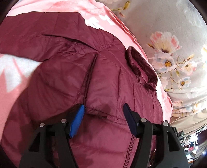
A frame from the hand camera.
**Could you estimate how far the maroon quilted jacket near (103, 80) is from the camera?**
160 millimeters

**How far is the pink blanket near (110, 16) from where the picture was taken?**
338 millimeters

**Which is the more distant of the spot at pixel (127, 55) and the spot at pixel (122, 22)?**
the spot at pixel (122, 22)

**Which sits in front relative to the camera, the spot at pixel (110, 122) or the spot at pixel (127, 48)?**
the spot at pixel (110, 122)

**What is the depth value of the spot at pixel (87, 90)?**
133 millimeters

